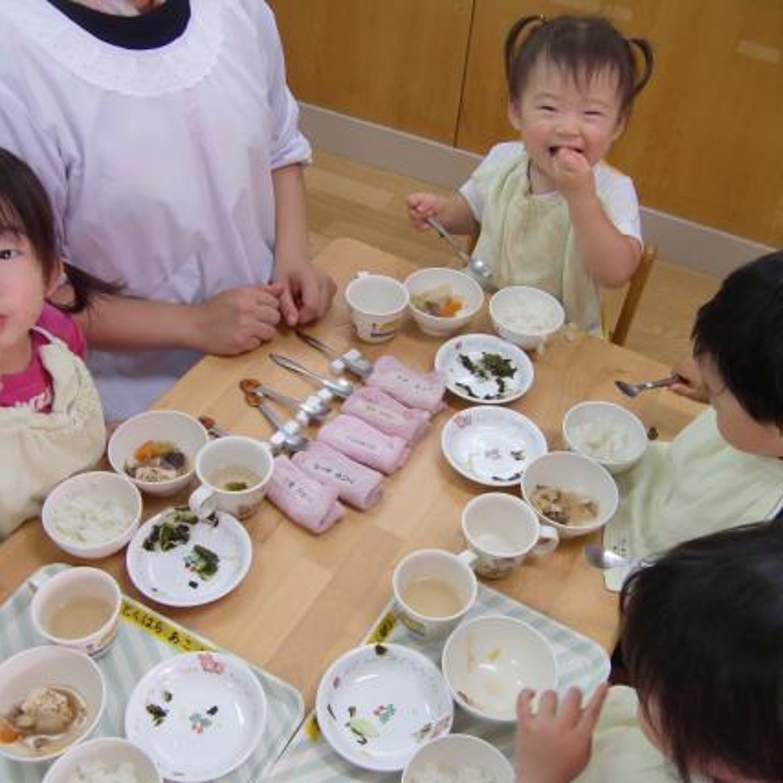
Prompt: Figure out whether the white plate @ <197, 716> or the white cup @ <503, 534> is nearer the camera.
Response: white plate

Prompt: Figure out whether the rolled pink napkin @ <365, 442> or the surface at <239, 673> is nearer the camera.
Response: surface at <239, 673>

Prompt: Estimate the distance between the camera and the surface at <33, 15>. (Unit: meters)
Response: 1.2

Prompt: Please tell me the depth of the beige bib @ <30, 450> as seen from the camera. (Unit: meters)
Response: 1.2

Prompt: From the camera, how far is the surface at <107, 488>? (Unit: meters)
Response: 1.2

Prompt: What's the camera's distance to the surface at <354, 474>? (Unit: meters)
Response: 1.2

